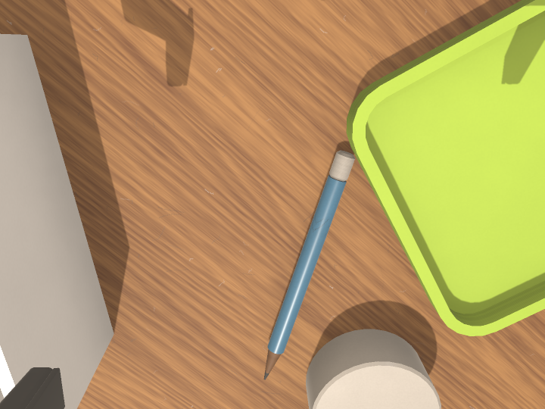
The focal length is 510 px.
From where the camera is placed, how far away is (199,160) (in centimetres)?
19.4

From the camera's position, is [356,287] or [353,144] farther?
[356,287]

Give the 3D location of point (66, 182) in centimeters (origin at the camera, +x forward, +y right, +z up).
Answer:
(19.2, -7.8, 0.8)

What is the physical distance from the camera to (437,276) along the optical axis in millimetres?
208

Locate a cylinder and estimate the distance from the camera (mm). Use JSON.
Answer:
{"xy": [369, 374], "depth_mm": 195}

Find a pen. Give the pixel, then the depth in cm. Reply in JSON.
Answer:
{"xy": [309, 256], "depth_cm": 19.9}

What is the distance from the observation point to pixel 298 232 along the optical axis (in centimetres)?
20.4

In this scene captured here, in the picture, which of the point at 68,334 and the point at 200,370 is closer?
the point at 68,334

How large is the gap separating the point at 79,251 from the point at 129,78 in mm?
68

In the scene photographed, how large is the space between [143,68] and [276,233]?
81 millimetres

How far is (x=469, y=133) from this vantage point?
0.191 m

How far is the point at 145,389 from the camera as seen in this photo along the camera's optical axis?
22.5 cm

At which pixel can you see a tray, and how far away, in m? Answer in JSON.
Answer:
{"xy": [465, 167], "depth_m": 0.195}

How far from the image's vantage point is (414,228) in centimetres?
20.2

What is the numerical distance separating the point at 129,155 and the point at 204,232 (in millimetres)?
42

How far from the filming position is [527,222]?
0.202 meters

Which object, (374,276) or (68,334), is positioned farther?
(374,276)

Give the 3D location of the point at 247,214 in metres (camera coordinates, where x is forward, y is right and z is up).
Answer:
(0.201, -0.010, -0.004)

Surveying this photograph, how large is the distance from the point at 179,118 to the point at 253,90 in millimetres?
30

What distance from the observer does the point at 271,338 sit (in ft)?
0.699
